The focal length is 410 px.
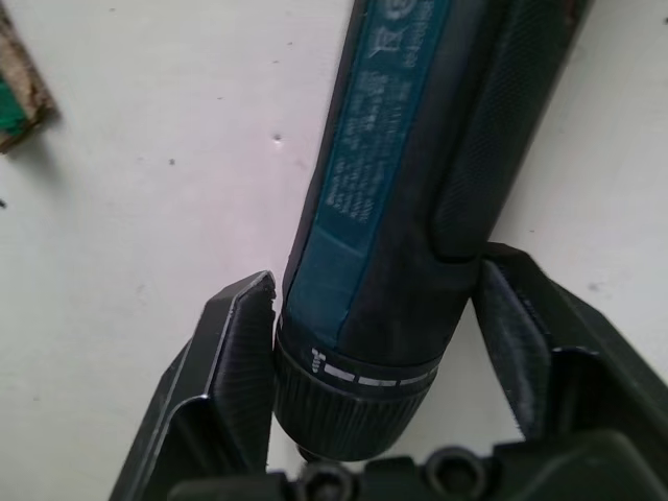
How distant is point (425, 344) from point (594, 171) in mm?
50

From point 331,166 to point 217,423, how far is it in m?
0.049

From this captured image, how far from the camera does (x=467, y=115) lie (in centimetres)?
6.7

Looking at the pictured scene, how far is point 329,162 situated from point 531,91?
3.7 cm

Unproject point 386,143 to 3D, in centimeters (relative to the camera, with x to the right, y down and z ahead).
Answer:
(0.9, -1.8, 7.0)

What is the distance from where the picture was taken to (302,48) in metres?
0.085

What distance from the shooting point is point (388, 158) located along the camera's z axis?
0.071 meters

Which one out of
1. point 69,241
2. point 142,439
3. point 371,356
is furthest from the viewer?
point 69,241

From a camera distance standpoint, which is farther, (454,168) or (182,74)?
(182,74)

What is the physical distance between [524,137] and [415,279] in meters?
0.032

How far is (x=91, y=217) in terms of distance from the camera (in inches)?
4.48

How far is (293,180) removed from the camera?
94 mm

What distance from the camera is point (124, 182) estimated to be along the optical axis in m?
0.107

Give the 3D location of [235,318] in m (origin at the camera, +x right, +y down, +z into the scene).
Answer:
(-0.020, 0.015, 0.082)

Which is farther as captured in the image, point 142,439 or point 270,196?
point 270,196

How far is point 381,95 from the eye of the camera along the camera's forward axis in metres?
0.069

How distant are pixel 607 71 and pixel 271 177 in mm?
71

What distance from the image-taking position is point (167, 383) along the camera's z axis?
0.069 m

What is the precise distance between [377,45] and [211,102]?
0.149 feet

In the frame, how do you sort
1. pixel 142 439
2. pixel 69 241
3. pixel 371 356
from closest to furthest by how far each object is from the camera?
pixel 142 439
pixel 371 356
pixel 69 241

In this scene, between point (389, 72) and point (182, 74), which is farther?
point (182, 74)

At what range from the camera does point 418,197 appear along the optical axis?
0.236ft

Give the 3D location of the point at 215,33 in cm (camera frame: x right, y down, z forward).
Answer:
(-2.6, -4.7, 9.0)
